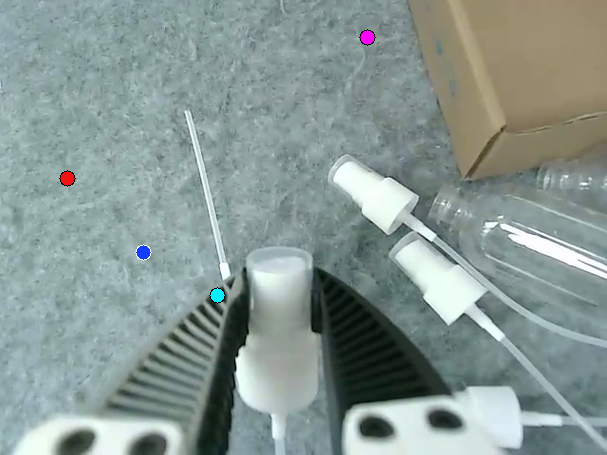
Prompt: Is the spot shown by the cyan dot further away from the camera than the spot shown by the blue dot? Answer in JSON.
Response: {"answer": false}

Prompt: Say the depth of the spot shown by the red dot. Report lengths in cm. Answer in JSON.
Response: {"answer_cm": 22.8}

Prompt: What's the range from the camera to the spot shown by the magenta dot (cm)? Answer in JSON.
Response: {"answer_cm": 22.4}

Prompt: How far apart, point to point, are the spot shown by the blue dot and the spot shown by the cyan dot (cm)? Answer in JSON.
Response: {"answer_cm": 10.9}

